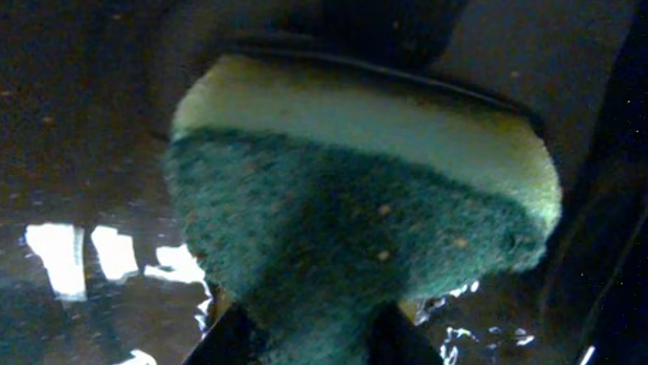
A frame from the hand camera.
Q1. Guess how far the surface at 377,345 is from the lens. Tell me briefly.
A1. The distance from the camera to the surface at 377,345 is 82mm.

Q2. Is the camera more than 100mm away from the surface at 107,24? Answer yes or no.
A2. No

Q3. Check: the surface at 356,108 nearer than 200mm to camera? Answer yes or no.
A3. Yes

Q4. What's the spatial distance between the surface at 356,108 and the surface at 345,271? Tell me briefly.
A4. The direct distance between the surface at 356,108 and the surface at 345,271 works out to 27mm.

Q5. Distance between the surface at 359,328 and the surface at 292,19 please
Tell me briefly.
A5. The distance separating the surface at 359,328 and the surface at 292,19 is roughly 56mm.

Q6. i need the depth for the surface at 345,271
Tell me briefly.
A6. From where the picture was taken, the surface at 345,271 is about 77mm away.

